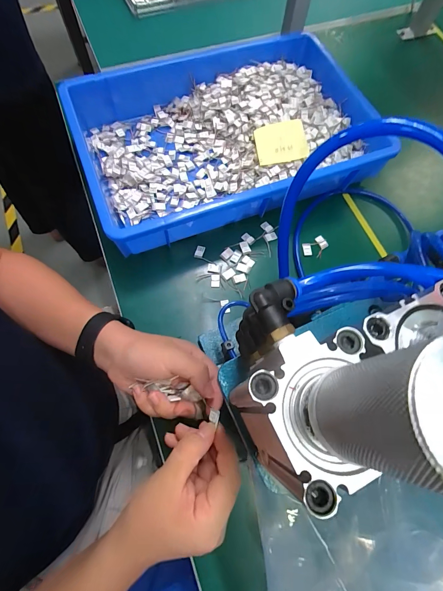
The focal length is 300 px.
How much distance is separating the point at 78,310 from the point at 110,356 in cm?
7.1

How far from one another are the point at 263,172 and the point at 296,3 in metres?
0.419

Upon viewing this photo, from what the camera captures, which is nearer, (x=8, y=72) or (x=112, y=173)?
(x=112, y=173)

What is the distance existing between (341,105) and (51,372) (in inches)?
23.49

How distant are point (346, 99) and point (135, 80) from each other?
1.165 ft

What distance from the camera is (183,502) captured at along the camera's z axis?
0.779ft

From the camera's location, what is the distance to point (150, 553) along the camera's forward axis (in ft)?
0.754

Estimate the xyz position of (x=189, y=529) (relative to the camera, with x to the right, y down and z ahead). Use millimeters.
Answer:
(-25, 180, 229)

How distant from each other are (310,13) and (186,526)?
4.166 feet

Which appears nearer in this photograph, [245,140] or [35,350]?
[35,350]

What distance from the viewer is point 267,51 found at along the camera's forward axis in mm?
514

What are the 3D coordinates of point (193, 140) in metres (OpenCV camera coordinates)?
(-0.048, -0.263, 0.504)

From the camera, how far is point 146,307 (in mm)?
408

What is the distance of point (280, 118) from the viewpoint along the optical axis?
0.477 meters

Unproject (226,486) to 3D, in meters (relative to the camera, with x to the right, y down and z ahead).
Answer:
(0.004, 0.154, 0.241)

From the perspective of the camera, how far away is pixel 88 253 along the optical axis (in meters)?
1.124

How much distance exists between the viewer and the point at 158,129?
51.2cm

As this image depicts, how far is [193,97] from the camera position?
510mm

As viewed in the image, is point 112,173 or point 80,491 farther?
point 112,173

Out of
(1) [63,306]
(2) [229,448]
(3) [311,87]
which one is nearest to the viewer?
(2) [229,448]

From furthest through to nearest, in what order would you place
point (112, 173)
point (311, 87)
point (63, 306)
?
point (311, 87) → point (112, 173) → point (63, 306)

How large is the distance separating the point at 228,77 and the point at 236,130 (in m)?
0.104

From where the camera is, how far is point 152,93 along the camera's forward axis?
1.684 feet
